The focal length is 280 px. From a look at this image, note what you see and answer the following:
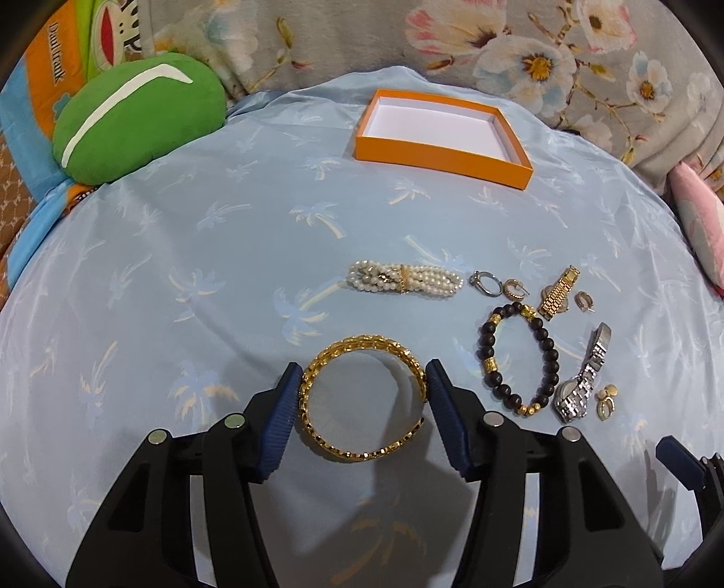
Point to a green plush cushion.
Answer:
(136,118)

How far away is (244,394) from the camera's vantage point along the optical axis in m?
0.119

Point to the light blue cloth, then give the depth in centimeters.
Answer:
(181, 272), 16.7 centimeters

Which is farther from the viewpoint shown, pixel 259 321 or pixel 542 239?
pixel 542 239

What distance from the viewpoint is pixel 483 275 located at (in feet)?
0.586

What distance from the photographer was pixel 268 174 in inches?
10.13

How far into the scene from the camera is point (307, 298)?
0.521 feet

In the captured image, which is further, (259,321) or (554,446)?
(259,321)

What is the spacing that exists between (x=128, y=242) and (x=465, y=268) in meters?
0.291

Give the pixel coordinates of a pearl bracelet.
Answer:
[405, 281]

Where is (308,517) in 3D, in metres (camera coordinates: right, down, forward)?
(-0.022, 0.093, 0.086)

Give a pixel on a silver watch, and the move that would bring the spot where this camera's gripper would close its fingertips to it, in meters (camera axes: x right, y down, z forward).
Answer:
(584, 376), offset (0.137, 0.016, -0.006)

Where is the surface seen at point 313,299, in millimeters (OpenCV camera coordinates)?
(-28, 3, 159)

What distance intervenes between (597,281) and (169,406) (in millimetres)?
330

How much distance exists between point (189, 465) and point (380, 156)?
30.8 cm

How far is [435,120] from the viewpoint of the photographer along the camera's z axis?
363mm

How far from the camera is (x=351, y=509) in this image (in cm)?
9.0

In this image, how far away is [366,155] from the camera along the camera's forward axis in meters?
0.282

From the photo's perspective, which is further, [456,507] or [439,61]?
[439,61]

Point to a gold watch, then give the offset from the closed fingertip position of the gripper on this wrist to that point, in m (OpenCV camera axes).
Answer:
(559, 292), offset (0.144, -0.036, 0.035)

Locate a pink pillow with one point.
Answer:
(702, 226)

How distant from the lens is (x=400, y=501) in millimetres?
92
